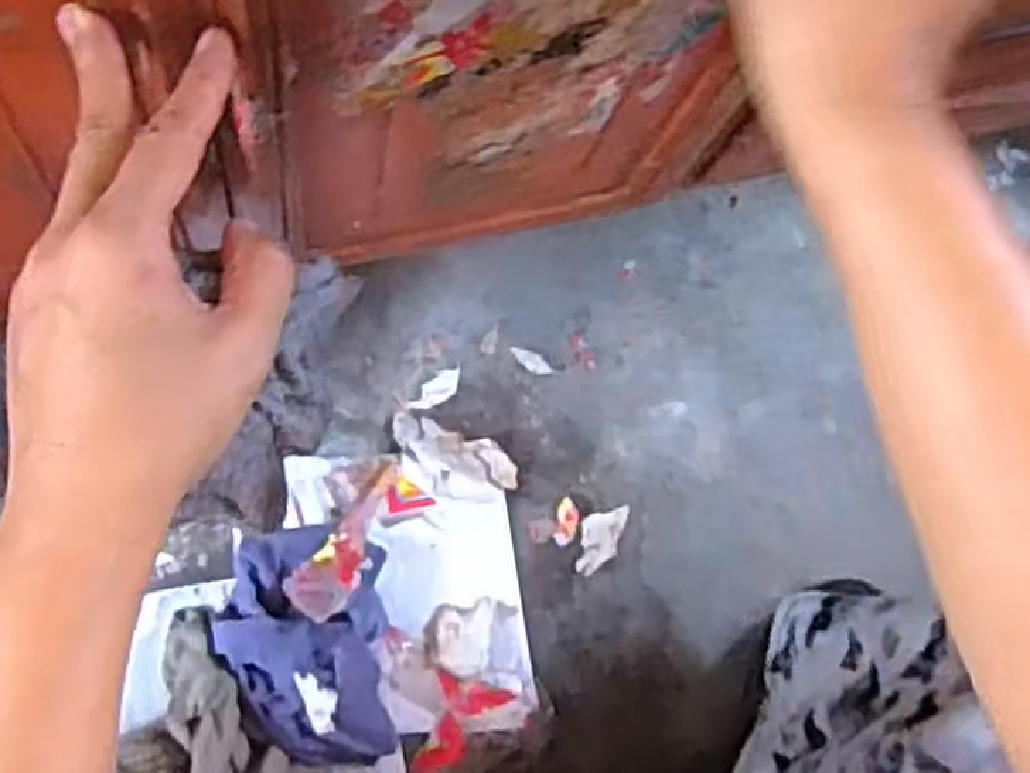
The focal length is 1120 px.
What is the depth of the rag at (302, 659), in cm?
81.7
